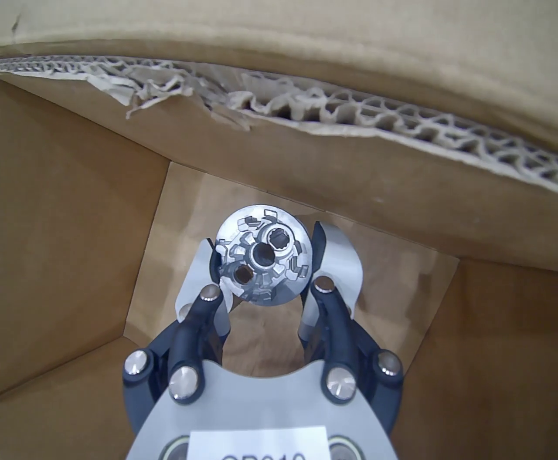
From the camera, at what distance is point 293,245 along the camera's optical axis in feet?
0.360

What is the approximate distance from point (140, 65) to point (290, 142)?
4.6cm

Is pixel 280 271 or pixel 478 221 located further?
pixel 280 271

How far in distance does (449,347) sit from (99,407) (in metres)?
0.274

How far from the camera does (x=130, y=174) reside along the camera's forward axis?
0.184 metres

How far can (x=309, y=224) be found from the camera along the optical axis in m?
0.188

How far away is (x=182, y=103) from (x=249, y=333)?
7.85 inches

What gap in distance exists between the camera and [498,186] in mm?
44

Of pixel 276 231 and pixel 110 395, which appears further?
pixel 110 395

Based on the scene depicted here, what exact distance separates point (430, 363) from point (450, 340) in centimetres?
2.5

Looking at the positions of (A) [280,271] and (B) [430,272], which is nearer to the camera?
(A) [280,271]

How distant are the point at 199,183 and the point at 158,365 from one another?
0.174 meters

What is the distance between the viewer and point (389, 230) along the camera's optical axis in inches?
6.41

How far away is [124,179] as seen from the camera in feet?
0.592

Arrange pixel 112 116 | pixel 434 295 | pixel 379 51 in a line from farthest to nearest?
pixel 434 295, pixel 112 116, pixel 379 51

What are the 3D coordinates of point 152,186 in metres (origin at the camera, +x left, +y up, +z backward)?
(0.120, 0.043, -0.210)

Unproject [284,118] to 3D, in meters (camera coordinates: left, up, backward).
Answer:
(-0.003, 0.027, -0.051)

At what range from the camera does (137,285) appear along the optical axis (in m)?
0.235

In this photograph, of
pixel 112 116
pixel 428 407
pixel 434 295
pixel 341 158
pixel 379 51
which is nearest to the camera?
pixel 379 51

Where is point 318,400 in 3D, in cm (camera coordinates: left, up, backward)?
(-1.2, -4.3, -5.3)

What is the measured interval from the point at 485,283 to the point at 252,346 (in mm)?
193

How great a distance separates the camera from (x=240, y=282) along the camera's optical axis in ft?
0.371

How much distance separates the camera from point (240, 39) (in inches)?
1.53
